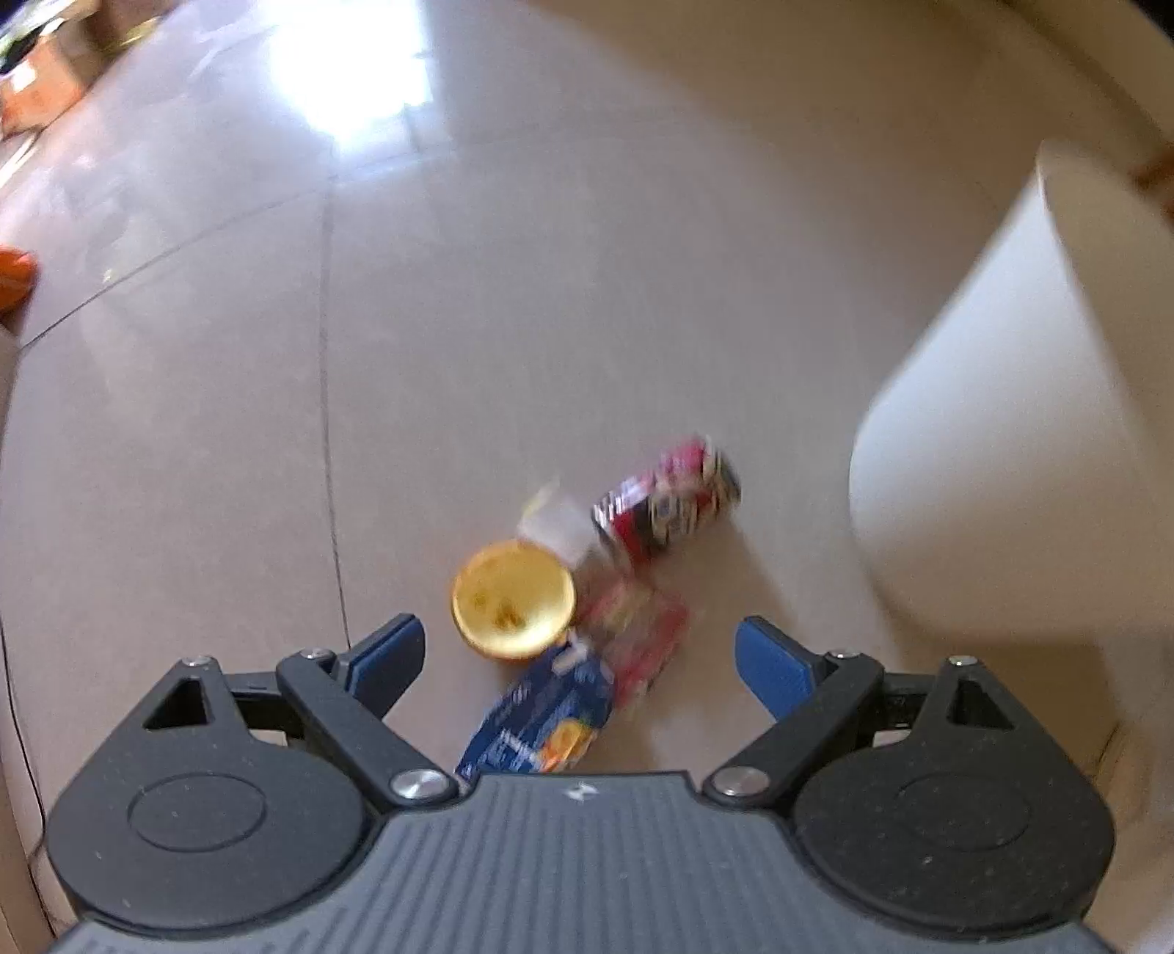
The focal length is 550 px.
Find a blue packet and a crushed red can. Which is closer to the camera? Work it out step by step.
Blue packet: at (544, 723), depth ~ 27.3 cm
Crushed red can: at (658, 508), depth ~ 31.4 cm
Depths: 27.3 < 31.4
Closer: blue packet
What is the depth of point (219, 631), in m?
0.32
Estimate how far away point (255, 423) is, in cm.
37.2
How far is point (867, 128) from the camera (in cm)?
55.5
